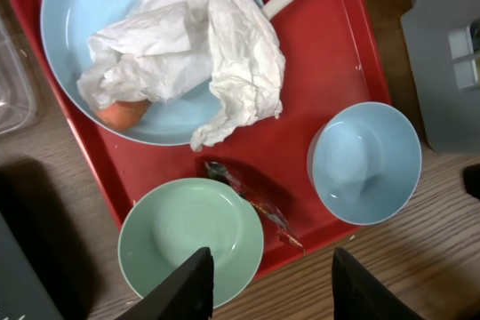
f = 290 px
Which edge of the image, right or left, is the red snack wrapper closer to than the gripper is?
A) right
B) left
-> B
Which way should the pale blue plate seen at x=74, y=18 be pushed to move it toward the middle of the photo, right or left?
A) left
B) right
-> B
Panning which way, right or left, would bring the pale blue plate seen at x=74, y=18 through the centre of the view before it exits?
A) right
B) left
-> B
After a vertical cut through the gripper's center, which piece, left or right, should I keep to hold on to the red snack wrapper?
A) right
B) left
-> B
